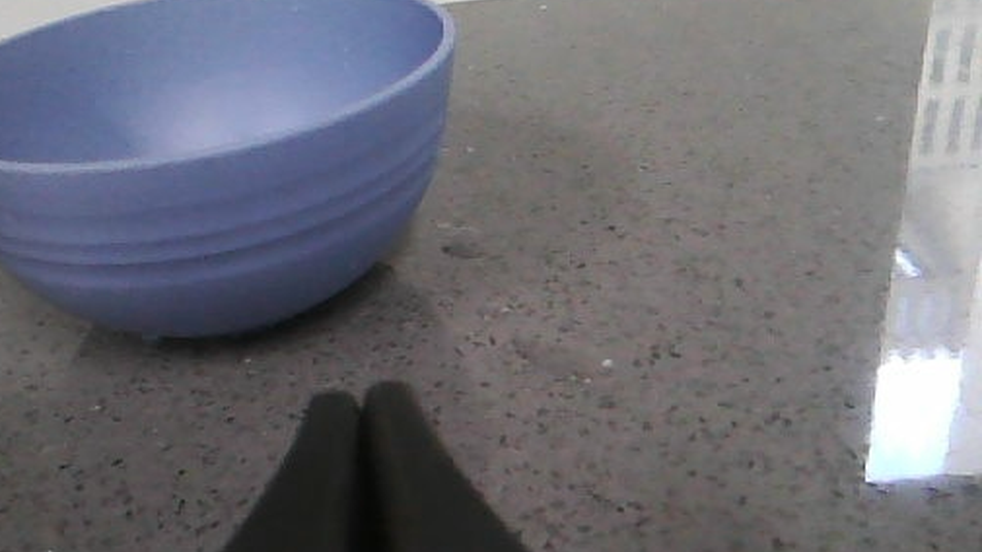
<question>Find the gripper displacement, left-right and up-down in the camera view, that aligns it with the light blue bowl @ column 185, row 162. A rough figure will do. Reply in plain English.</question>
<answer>You'd go 4 centimetres to the left and 1 centimetre up.</answer>
